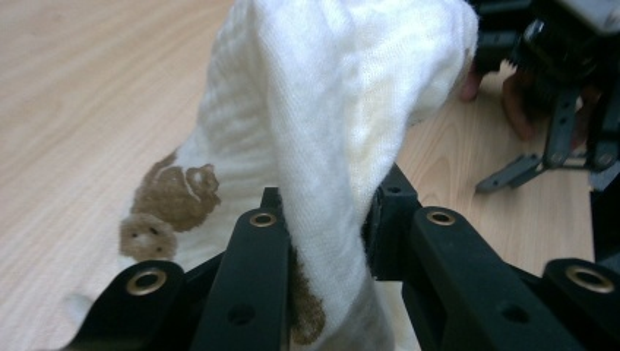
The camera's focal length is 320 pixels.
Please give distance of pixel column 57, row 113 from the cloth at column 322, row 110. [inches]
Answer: 7.7 inches
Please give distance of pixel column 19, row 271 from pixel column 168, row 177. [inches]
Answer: 3.3 inches
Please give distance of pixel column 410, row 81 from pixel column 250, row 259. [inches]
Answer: 2.6 inches
